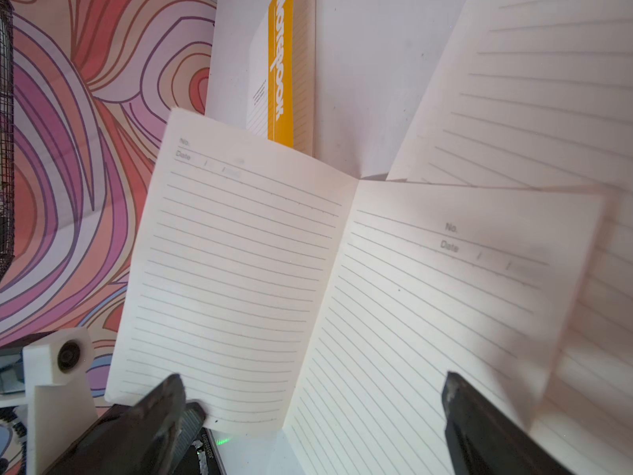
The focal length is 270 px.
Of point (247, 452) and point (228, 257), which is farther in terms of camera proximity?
point (247, 452)

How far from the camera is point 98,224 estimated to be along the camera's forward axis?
53.2cm

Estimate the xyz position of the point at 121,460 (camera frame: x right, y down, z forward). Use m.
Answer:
(-0.048, 0.051, 0.065)

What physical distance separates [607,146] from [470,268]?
0.064 m

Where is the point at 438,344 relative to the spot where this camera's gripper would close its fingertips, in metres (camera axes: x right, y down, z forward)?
(0.060, -0.001, 0.037)

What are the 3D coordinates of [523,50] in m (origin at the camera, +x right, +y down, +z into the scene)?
(0.095, -0.080, 0.122)

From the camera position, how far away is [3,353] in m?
0.186

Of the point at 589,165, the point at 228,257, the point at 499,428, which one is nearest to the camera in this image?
the point at 499,428

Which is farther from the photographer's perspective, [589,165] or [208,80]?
[208,80]

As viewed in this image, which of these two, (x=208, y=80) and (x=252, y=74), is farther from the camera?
(x=208, y=80)

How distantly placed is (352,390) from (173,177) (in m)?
0.179

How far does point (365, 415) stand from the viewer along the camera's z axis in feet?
0.544

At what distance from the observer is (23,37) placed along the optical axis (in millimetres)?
423

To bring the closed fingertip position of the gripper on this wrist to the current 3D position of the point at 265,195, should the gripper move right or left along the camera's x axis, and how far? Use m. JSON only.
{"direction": "left", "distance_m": 0.036}

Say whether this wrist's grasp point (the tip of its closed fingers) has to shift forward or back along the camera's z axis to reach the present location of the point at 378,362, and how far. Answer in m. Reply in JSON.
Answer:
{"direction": "forward", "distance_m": 0.064}

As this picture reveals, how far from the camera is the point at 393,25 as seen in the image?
0.616 ft

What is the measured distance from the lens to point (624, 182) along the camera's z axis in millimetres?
94

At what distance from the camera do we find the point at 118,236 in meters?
0.556

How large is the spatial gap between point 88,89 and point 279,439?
61.8 cm

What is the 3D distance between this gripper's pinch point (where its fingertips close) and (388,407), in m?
0.078

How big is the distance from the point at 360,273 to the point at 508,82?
0.125 metres

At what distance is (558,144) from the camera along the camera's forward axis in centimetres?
10.9

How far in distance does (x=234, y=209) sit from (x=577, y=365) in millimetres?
188

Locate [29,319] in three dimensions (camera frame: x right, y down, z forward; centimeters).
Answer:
(-54.2, 14.5, 50.0)

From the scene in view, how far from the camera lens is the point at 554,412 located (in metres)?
0.109

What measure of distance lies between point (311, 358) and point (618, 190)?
20.2 cm

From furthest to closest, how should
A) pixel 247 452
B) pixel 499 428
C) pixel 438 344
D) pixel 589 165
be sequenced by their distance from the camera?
pixel 247 452, pixel 438 344, pixel 589 165, pixel 499 428
